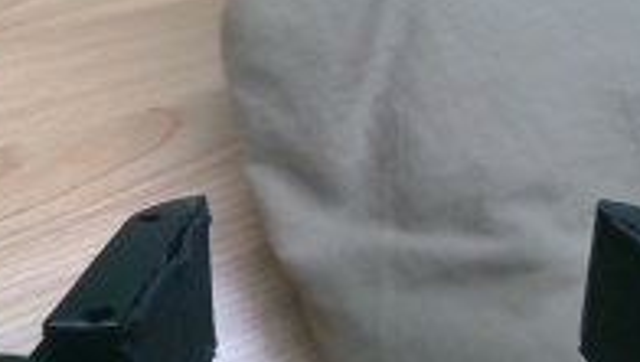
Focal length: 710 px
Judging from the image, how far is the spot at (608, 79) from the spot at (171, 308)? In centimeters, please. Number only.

10.9

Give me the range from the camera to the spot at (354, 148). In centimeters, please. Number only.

14.1

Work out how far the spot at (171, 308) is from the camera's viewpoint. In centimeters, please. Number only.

8.2

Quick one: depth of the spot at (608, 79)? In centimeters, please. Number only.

14.9

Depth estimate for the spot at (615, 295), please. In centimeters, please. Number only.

8.9

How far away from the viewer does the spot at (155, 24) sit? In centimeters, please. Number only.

21.4

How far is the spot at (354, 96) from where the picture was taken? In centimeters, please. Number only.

14.3

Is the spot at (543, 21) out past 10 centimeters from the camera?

Yes.

